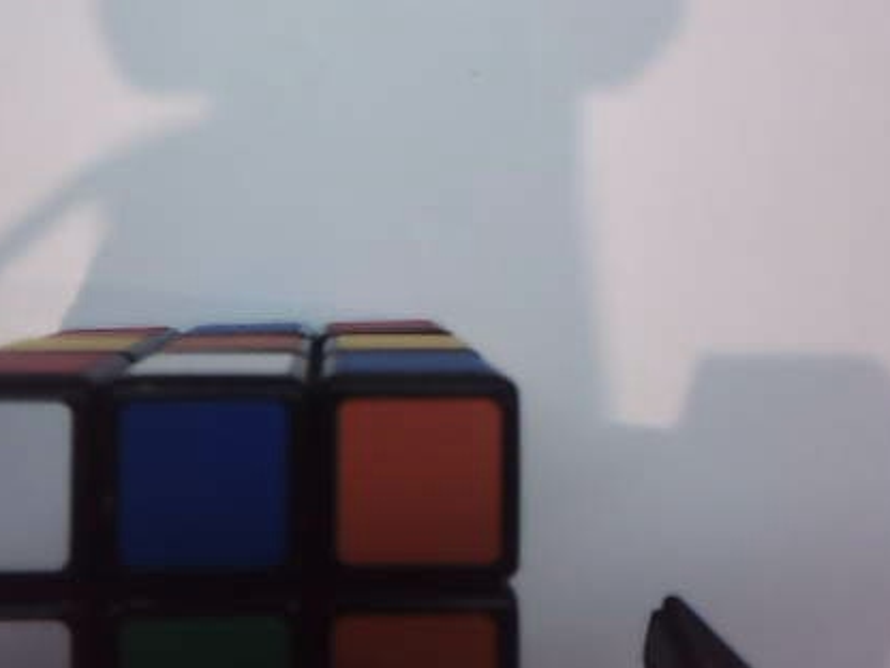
Checking: how far is the cube from my camera right now, in m? No need to be exact.

0.08 m

